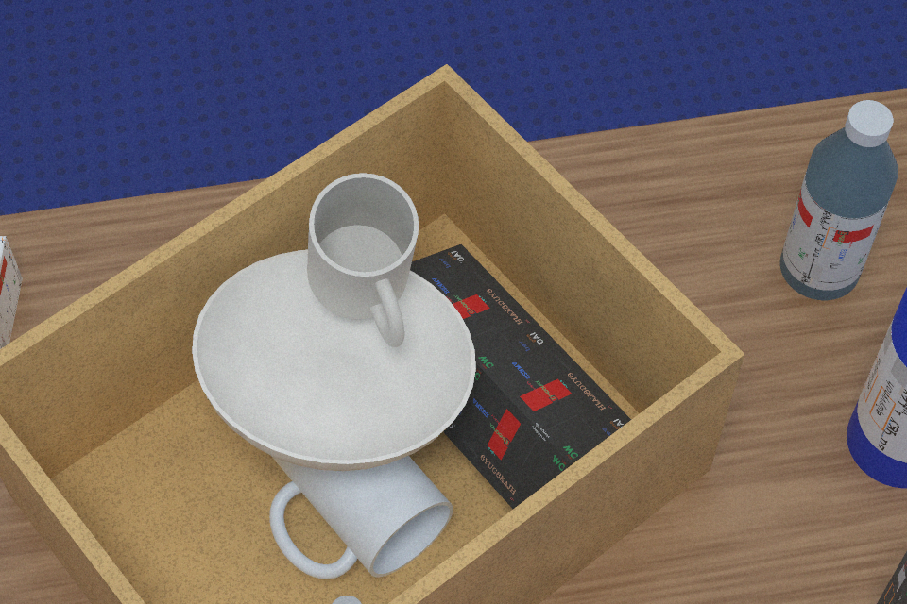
The estimated depth of the mug seen at (363, 242) from the camera is 1.23m.
Between the spot at pixel (539, 351) and the spot at pixel (528, 67), the one that comes first in depth is the spot at pixel (539, 351).
The picture puts the bowl seen at (330, 369) at a depth of 1.22m.
The spot at pixel (236, 361) and the spot at pixel (823, 90) differ in depth, and the closer of them is the spot at pixel (236, 361).
As far as I can tell, the bottle seen at (841, 205) is 1.24m from the camera.
For the spot at pixel (237, 301) versus the spot at pixel (314, 40), closer to the camera is the spot at pixel (237, 301).
As far as I can tell, the spot at pixel (354, 200) is 1.19m from the camera.
